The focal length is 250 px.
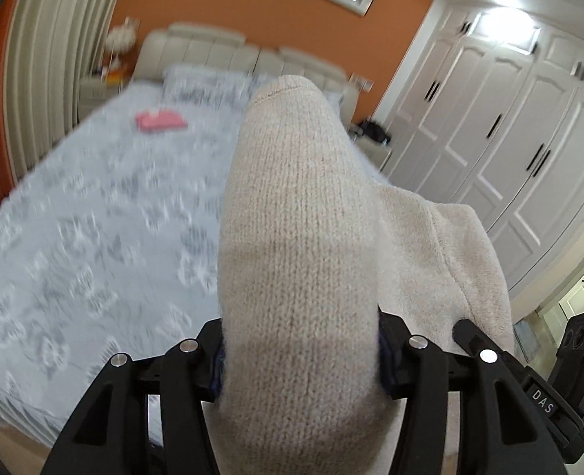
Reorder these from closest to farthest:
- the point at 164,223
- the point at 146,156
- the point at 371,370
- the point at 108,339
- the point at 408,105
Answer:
the point at 371,370 → the point at 108,339 → the point at 164,223 → the point at 146,156 → the point at 408,105

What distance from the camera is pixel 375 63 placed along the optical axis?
1892 mm

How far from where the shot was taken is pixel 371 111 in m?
2.276

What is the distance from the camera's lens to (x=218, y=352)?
0.080 meters

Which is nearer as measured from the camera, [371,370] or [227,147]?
[371,370]

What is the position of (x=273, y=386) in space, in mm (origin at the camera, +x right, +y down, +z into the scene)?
(-6, 48, 70)

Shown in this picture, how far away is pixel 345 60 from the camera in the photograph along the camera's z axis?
72.19 inches

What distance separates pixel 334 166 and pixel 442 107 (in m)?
2.262

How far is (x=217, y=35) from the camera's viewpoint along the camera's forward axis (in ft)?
4.494

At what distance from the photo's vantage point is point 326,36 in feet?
5.388

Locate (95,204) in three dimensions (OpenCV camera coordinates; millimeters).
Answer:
(-548, -86, 536)

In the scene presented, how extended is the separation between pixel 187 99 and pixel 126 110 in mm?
425

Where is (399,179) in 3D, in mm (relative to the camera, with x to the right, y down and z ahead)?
(1006, -545, 2169)

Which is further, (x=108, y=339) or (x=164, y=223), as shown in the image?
(x=164, y=223)

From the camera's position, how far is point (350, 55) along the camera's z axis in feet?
5.919

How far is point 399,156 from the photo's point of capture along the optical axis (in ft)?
7.137

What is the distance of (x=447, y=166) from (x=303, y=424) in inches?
81.26

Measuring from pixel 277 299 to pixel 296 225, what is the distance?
2.7 cm

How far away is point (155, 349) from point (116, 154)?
0.717 m

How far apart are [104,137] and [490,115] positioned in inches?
89.40

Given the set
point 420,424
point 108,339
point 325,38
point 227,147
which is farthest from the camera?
point 325,38

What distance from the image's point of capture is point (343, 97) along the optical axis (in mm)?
1776

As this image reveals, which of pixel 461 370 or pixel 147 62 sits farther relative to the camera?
pixel 147 62
